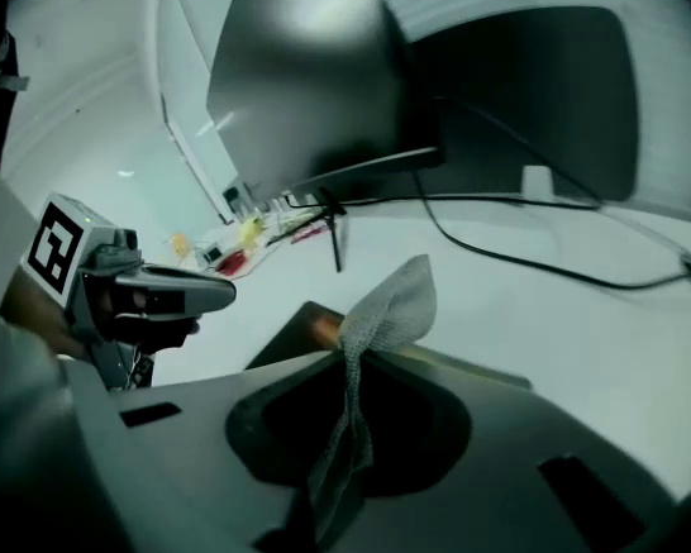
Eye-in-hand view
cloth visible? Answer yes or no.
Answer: Yes
